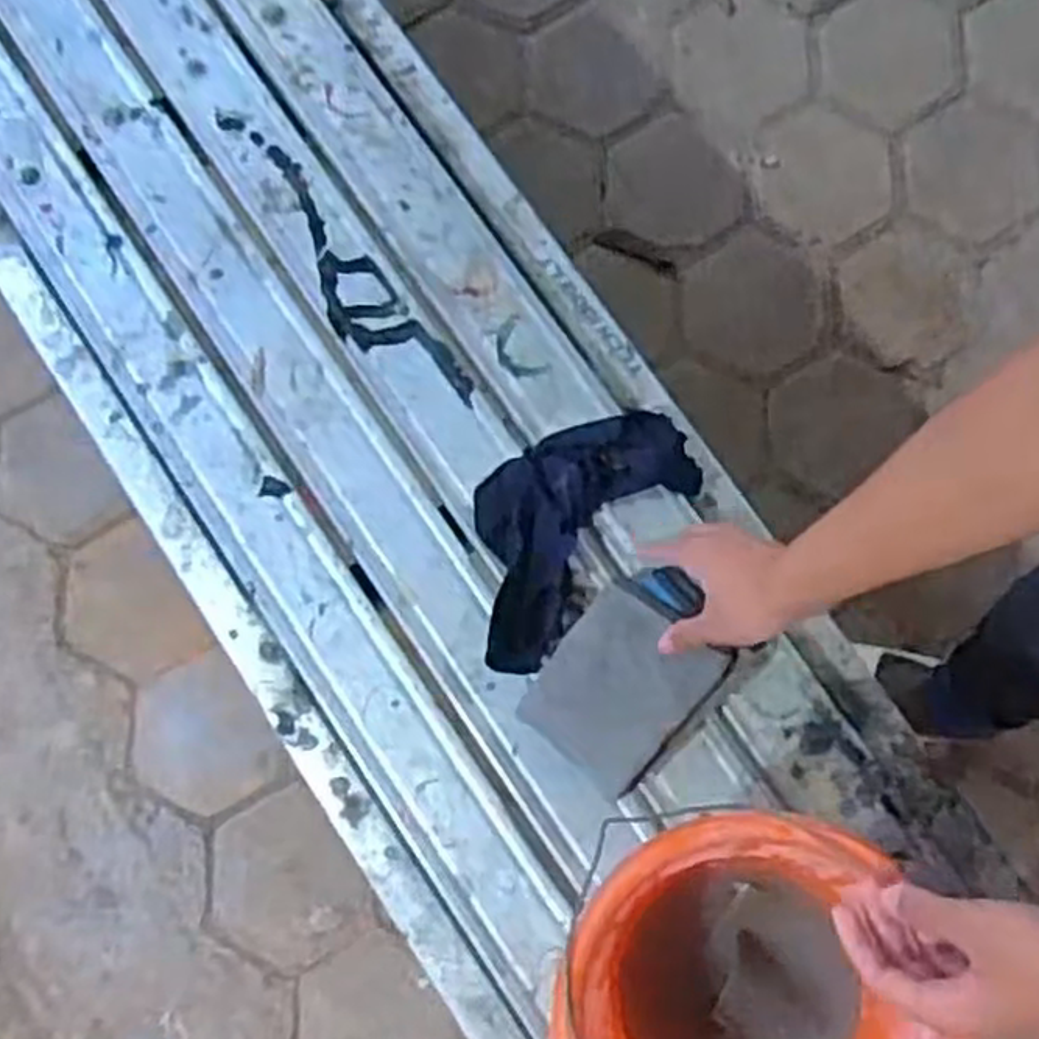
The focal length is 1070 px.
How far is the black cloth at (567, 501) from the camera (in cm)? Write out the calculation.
Edges: (687, 438), (485, 658)
Physical size ≈ 23.0 cm
Apparent size = √((687 - 485)² + (658 - 438)²) = 299 px
Distance = focal length × physical size / apparent size = 1070 × 23.0 / 299 = 82.3 cm
